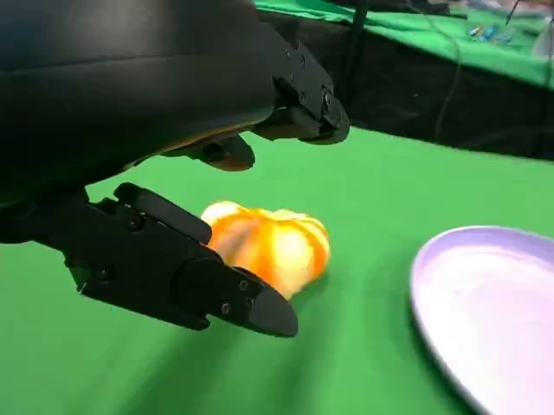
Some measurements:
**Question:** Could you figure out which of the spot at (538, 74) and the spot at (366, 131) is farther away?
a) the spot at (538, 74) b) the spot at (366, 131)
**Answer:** a

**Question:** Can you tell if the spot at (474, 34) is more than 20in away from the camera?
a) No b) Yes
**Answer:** b

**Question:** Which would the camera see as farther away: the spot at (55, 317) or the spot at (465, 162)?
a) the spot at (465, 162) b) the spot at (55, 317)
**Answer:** a

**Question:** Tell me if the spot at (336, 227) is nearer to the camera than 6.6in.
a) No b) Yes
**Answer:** a

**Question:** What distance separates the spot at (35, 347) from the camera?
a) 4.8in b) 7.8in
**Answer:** b

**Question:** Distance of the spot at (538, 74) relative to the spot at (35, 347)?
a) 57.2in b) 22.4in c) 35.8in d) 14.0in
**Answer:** c

